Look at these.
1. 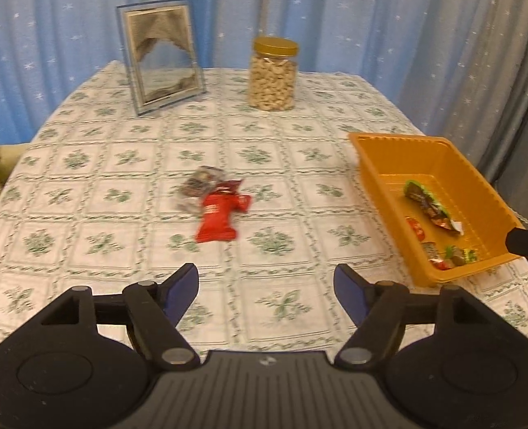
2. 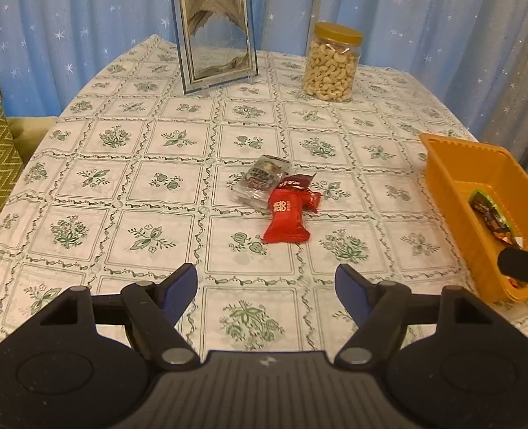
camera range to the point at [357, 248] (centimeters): 31.8
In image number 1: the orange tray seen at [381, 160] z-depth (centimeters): 46.3
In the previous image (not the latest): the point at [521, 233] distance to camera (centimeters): 17.6
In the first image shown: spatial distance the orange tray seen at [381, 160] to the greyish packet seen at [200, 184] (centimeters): 28.7
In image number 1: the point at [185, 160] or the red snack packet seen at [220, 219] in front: red snack packet seen at [220, 219]
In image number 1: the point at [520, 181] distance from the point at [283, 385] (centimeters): 147.5
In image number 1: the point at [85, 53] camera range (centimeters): 70.2
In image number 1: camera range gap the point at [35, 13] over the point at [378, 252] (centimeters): 18.6
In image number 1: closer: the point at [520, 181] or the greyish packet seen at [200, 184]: greyish packet seen at [200, 184]
